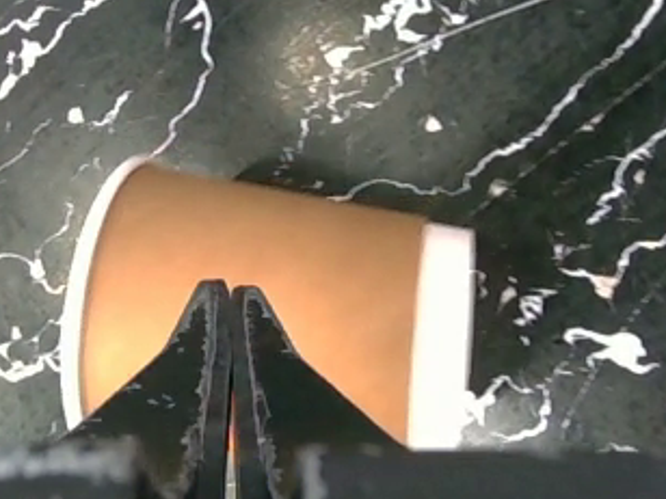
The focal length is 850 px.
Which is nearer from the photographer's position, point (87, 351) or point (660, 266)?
point (87, 351)

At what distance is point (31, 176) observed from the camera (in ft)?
0.982

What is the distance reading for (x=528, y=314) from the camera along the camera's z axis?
254 millimetres

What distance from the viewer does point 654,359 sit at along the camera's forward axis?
0.806 ft

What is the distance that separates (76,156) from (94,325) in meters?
0.118

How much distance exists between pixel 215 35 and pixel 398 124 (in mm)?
69

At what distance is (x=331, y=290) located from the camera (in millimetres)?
196

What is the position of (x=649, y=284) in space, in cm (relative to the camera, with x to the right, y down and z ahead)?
(8.7, 0.9, 24.5)

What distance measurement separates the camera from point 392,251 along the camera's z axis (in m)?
0.202

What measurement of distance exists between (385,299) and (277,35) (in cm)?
11.3

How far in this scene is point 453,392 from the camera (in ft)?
0.652

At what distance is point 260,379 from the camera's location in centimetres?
10.1

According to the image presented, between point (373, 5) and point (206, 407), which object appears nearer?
point (206, 407)

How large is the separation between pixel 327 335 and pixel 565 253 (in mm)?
90

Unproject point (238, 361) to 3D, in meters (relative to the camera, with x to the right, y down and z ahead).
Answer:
(-0.012, 0.014, 0.109)

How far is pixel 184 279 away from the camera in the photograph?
0.194 metres

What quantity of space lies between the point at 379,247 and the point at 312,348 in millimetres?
30

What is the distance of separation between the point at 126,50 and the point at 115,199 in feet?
0.332

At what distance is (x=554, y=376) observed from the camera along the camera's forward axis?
253 mm

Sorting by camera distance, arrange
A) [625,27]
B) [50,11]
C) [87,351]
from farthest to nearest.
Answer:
[50,11], [625,27], [87,351]

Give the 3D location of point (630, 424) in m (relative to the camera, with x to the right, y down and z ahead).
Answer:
(0.082, 0.048, 0.248)

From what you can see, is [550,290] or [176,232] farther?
[550,290]

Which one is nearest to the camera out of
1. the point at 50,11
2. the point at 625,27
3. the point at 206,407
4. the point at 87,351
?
the point at 206,407
